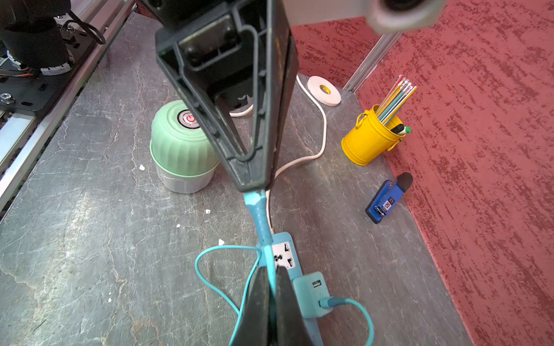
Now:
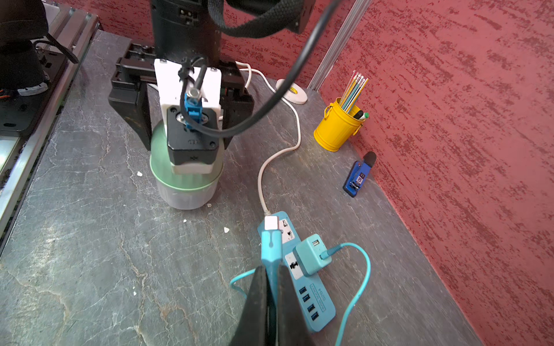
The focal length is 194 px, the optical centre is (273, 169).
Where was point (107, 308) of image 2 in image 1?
[78, 312]
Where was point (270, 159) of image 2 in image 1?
[285, 166]
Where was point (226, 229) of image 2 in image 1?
[221, 242]
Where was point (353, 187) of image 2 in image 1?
[378, 212]
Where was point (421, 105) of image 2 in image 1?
[484, 126]
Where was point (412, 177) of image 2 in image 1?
[456, 212]
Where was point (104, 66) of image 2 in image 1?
[130, 49]
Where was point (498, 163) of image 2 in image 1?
out of view
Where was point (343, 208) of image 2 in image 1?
[362, 235]
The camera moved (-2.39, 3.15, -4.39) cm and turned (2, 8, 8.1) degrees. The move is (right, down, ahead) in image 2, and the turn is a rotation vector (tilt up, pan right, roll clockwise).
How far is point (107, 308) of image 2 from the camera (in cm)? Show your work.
In image 1: (78, 312)
Lens distortion: small, but non-square pixels can throw off triangulation
Estimated depth ≈ 20.7 cm
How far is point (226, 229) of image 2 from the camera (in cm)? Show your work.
In image 1: (221, 242)
Lens distortion: small
Corrected for the turn = (221, 242) rotated by (-2, -8, -8.1) degrees = (202, 262)
Disparity in y = 262 - 229 = 33 px
Pixels from centre = 262 - 169 = 93 px
Depth = (focal length · move down - pixels from centre · move ahead) / disparity = (194 · 3.15 - 93 · (-4.39)) / 33 = (611.1 - (-408.27)) / 33 = 1019.37 / 33 = 30.9 cm
